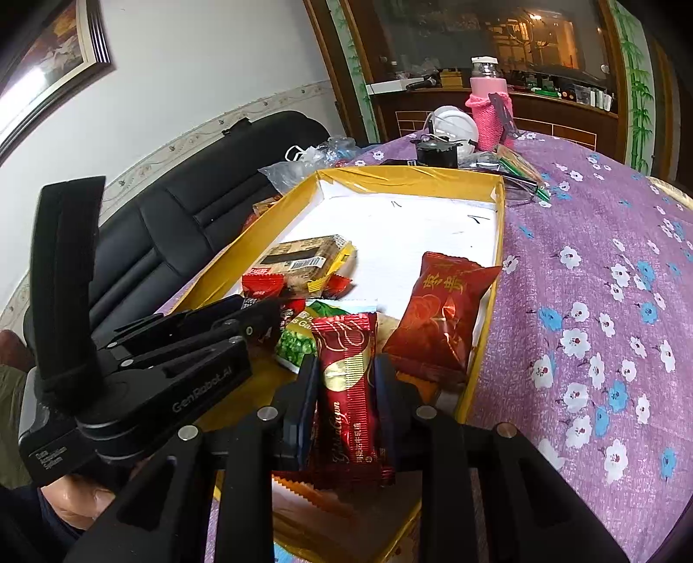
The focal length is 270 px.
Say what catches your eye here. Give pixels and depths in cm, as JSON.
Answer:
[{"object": "dark red wafer bar", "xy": [347, 381], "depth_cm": 11.1}, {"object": "green pea bag", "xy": [299, 342], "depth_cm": 15.5}, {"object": "large red pouch", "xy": [446, 312], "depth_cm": 12.2}]

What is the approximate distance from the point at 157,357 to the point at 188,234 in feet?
3.308

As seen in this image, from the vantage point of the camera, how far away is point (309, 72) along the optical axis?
4.172ft

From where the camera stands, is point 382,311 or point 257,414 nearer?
point 257,414

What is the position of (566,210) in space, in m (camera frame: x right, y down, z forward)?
(0.263, -0.097, 0.225)

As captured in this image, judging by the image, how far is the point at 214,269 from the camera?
0.766 feet

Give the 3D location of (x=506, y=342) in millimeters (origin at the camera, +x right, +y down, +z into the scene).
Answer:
(107, 33, 151)

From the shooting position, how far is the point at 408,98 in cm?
101.5

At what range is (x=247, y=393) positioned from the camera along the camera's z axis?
0.512 ft

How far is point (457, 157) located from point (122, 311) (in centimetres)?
113.3

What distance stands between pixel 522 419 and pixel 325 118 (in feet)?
6.108

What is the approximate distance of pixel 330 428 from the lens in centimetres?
10.1

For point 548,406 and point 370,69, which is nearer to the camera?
point 548,406

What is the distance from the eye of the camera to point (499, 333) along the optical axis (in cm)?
15.8

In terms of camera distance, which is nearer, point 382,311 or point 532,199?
point 382,311

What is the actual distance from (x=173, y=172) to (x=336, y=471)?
4.051 feet

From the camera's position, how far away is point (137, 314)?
78.9cm

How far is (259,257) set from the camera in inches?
10.85
